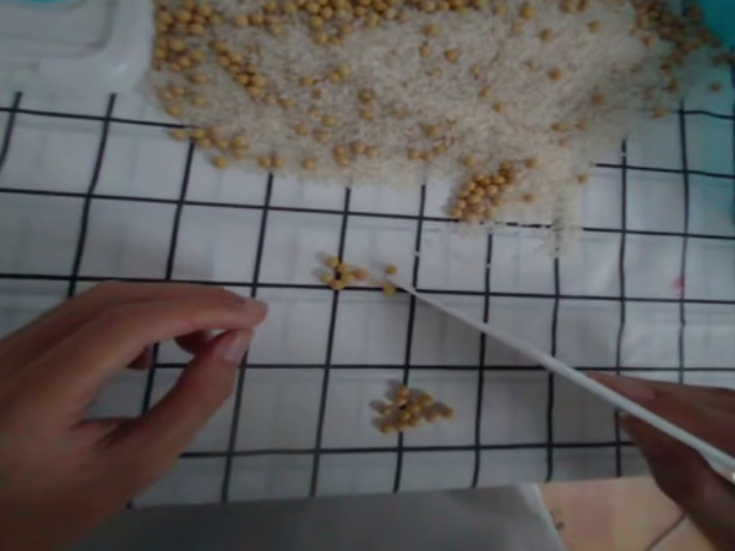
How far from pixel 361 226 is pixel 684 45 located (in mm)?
226

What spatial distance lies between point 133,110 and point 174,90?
2.4 centimetres

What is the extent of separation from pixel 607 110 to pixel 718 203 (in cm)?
9.8

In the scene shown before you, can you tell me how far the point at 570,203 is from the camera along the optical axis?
23.3cm

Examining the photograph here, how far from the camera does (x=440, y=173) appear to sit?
0.736 ft

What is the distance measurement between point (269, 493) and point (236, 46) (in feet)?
0.861

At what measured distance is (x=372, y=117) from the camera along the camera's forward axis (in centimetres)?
20.6

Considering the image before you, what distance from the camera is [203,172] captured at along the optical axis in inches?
8.43

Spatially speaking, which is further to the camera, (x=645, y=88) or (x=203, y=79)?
(x=645, y=88)

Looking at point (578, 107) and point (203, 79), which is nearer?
point (203, 79)

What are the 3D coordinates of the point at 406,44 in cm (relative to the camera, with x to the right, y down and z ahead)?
(1.7, -14.0, 18.6)

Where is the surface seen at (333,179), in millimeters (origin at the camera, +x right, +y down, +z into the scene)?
(-16, -63, 218)

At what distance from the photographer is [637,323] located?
0.245 meters

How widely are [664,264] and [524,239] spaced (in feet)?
0.272

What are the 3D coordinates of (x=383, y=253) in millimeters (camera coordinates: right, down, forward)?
(8, -15, 227)

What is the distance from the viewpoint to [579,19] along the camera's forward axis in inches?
7.52

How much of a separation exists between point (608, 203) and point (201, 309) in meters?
0.211

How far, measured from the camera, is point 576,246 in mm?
237

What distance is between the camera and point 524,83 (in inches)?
8.17

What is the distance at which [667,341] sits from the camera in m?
0.249
